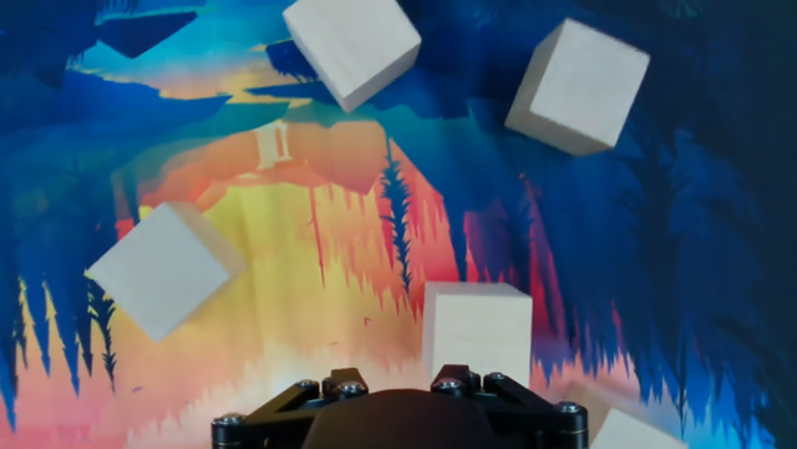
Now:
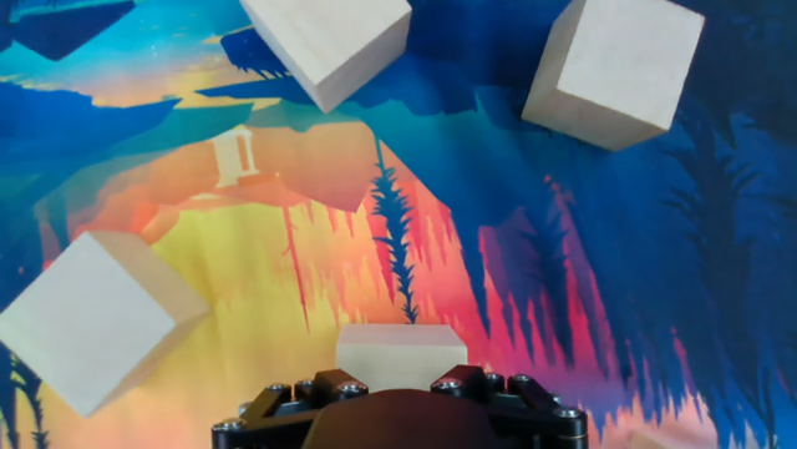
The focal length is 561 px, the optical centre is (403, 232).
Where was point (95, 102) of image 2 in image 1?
[161, 94]
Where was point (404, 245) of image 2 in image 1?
[403, 223]
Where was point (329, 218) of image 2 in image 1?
[345, 199]
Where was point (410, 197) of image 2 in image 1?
[411, 185]
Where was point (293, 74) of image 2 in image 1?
[322, 80]
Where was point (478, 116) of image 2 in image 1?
[470, 122]
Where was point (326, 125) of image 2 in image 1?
[347, 123]
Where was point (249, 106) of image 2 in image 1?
[286, 104]
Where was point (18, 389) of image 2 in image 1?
[92, 320]
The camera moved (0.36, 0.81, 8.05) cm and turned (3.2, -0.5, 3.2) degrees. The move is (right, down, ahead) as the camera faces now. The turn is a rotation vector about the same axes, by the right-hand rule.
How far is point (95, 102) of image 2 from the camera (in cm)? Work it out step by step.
Same point in image 1: (161, 94)
Lens distortion: small
Without the rotation = (161, 94) rotated by (-3.2, 0.5, -3.2) degrees = (163, 141)
Shift in x = 163 - 95 = 68 px
Pixels from centre = 163 - 403 = -240 px
Depth = (focal length * move right - pixels from centre * move ahead) / shift = (561 * 0.36 - (-240) * 8.05) / 68 = (201.96 - (-1932)) / 68 = 2133.96 / 68 = 31.4 cm
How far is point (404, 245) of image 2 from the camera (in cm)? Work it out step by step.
Same point in image 1: (403, 223)
Lens distortion: small
Without the rotation = (403, 223) rotated by (-3.2, 0.5, -3.2) degrees = (408, 254)
Shift in y = 254 - 245 = 9 px, too small to triangulate
Depth by eye ~ 32.1 cm
